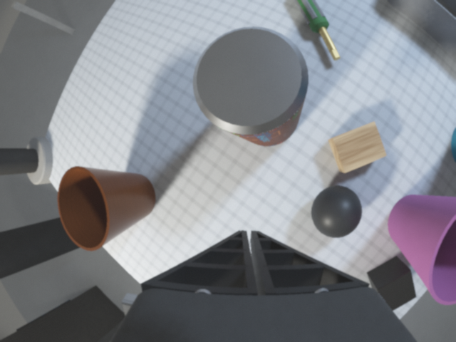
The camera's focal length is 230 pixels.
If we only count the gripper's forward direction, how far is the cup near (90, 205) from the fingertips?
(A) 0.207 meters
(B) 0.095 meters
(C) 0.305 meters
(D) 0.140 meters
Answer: (B) 0.095 meters
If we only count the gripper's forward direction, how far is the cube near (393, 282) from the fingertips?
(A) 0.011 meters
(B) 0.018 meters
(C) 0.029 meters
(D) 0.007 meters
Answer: (C) 0.029 meters
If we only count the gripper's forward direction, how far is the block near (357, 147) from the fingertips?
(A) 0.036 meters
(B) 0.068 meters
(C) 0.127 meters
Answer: (B) 0.068 meters
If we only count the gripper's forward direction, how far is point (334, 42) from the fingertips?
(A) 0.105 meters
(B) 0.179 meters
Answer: (A) 0.105 meters
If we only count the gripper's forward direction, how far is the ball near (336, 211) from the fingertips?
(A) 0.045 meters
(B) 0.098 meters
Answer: (A) 0.045 meters
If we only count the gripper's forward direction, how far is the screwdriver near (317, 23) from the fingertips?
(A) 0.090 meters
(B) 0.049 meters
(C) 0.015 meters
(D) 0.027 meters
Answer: (A) 0.090 meters
